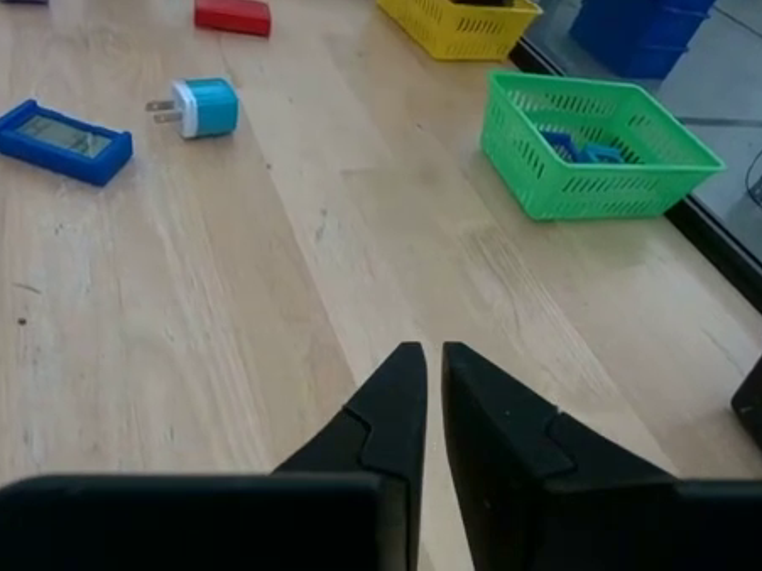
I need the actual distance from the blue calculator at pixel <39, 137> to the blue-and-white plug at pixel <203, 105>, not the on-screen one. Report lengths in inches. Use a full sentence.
The 3D distance between the blue calculator at pixel <39, 137> and the blue-and-white plug at pixel <203, 105> comes to 3.6 inches.
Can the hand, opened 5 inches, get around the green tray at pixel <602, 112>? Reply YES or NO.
NO
